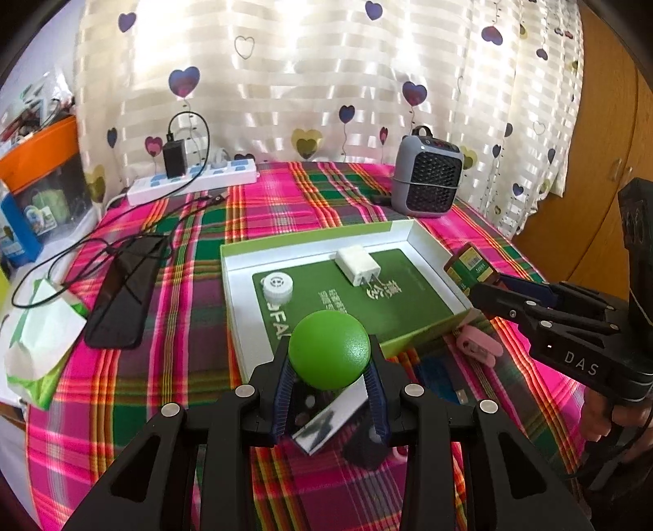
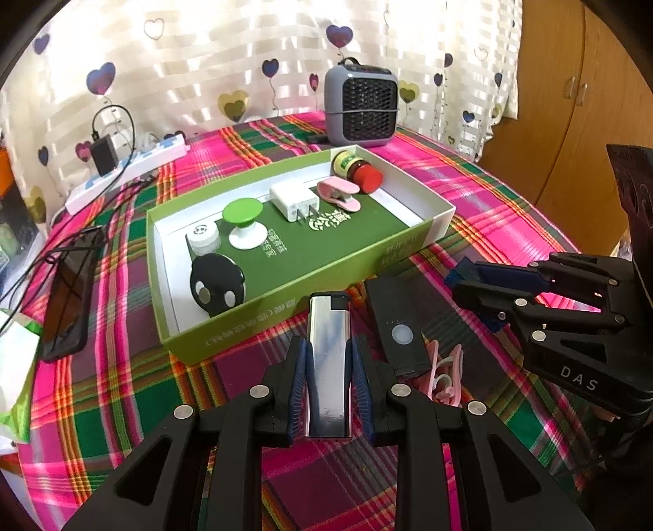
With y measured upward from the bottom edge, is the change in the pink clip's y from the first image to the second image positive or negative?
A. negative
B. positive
B

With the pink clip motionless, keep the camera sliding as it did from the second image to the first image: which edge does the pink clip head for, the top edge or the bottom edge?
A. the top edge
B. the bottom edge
B

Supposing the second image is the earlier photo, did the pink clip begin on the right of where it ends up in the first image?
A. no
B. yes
A

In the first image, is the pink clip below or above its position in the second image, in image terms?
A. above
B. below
B

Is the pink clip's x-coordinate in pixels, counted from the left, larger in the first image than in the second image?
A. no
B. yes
B

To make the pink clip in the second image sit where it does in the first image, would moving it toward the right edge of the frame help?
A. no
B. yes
B

